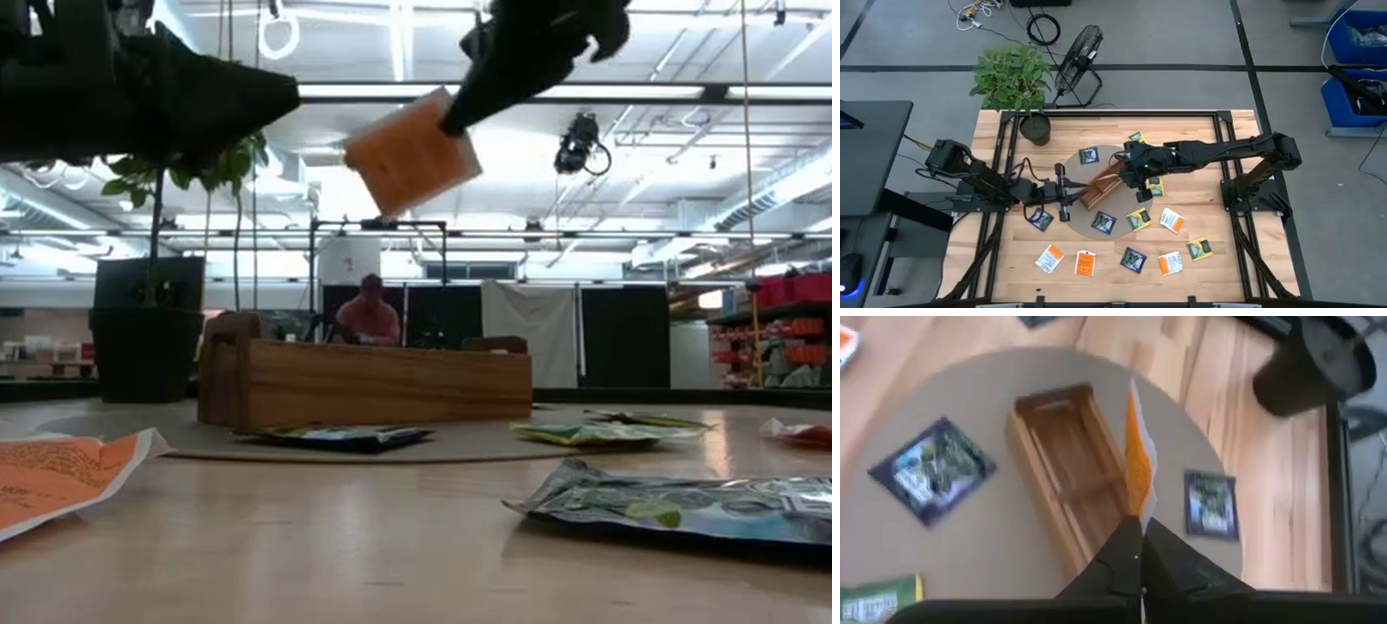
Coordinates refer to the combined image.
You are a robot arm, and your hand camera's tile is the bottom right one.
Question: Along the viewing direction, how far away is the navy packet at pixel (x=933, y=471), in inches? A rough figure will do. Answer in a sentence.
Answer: Looking through the camera, the navy packet at pixel (x=933, y=471) is about 11 inches away.

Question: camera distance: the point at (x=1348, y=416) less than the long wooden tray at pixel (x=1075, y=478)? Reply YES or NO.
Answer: NO

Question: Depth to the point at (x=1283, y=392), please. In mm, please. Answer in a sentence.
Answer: The camera sees the point at (x=1283, y=392) at a depth of 423 millimeters.

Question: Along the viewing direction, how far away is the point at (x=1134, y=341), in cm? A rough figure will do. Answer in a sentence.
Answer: The range from the camera to the point at (x=1134, y=341) is 41 centimeters.

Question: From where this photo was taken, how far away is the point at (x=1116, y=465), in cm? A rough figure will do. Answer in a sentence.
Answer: From the lens, the point at (x=1116, y=465) is about 29 centimeters away.

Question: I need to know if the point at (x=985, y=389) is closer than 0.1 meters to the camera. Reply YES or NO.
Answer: NO

